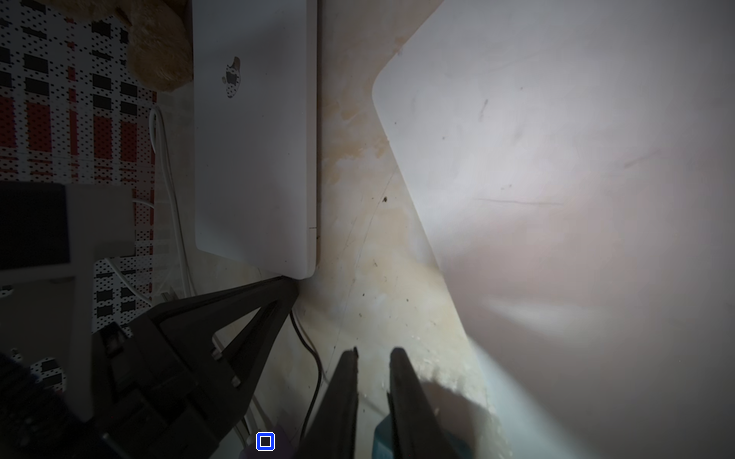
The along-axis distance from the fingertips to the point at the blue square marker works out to 5.0 cm.
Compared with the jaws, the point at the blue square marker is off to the left.
